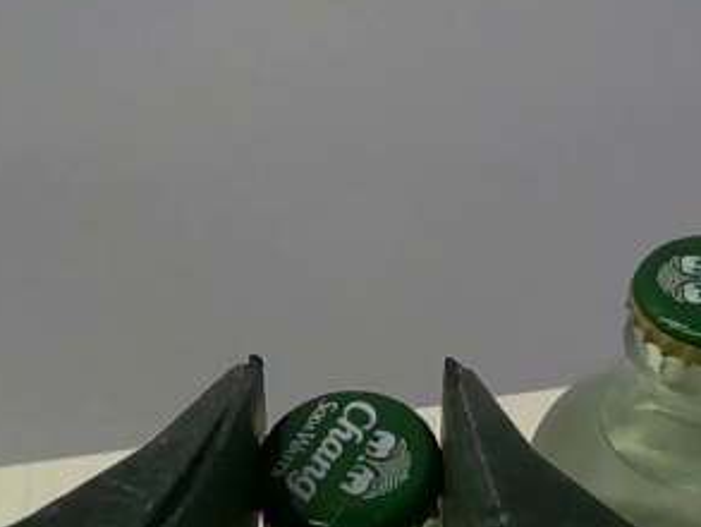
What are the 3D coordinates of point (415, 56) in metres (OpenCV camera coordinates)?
(0.027, -0.087, 0.395)

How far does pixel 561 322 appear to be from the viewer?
19.65 inches

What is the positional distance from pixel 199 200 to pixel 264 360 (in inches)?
4.39

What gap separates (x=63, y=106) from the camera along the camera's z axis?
0.410m

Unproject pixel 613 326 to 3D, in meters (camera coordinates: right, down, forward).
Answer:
(0.142, 0.034, 0.501)

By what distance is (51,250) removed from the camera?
18.20 inches

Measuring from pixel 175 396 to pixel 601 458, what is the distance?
38.8cm

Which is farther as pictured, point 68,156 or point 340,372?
point 340,372

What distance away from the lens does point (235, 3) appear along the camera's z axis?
1.240ft

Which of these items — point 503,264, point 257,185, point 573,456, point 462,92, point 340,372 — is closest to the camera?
point 573,456

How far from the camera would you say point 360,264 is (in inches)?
18.56

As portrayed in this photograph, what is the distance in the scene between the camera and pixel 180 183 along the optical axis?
0.437 metres

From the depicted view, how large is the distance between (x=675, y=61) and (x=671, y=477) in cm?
27.4

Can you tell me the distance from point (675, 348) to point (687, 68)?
286mm

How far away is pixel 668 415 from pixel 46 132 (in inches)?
12.97

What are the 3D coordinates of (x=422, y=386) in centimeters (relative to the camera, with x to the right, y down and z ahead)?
(4.1, 7.0, 52.9)

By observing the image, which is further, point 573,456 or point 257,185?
point 257,185

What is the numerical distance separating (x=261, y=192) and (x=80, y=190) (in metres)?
0.084

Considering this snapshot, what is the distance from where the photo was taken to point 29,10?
1.241ft

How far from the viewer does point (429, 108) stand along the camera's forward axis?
41.2 cm

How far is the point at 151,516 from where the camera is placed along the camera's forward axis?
8.7 cm

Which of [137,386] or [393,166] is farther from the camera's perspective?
[137,386]

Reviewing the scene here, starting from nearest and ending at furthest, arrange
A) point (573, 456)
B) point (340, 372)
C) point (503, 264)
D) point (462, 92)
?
point (573, 456) < point (462, 92) < point (503, 264) < point (340, 372)
